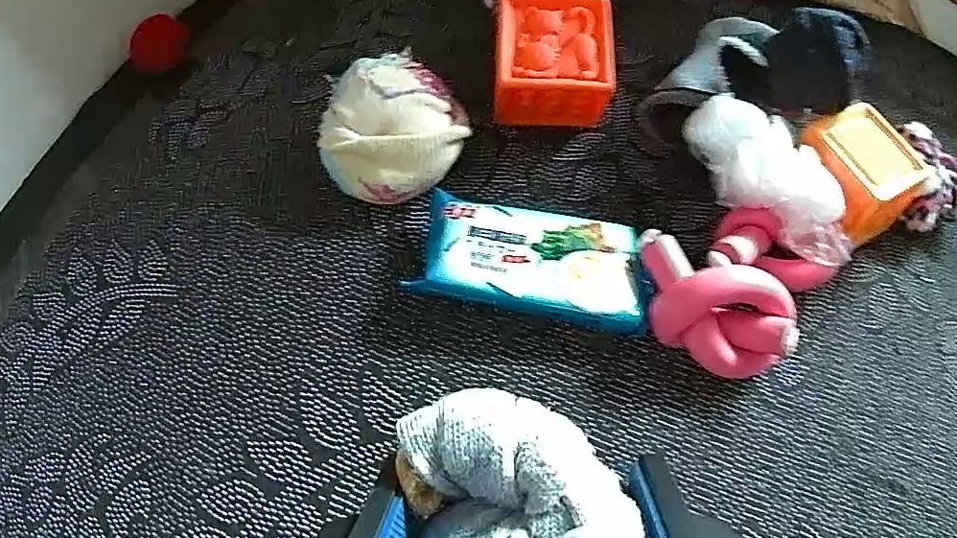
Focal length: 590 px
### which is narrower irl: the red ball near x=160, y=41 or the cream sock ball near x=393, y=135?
red ball

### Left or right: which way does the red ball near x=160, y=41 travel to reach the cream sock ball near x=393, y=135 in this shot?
right

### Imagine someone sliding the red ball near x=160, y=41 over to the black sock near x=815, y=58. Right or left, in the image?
right

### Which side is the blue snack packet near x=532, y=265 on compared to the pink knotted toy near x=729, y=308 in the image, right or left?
left

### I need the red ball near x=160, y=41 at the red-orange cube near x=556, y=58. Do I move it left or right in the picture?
right

